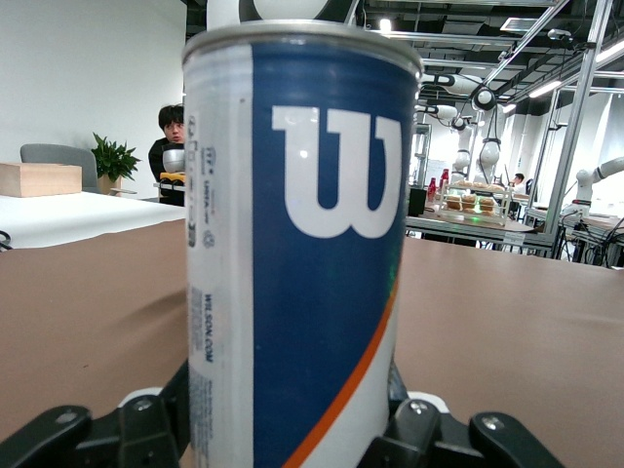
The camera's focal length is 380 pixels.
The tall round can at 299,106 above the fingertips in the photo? Yes.
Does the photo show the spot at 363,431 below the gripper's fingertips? Yes.
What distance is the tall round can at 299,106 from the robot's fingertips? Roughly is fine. Roughly 12 centimeters.
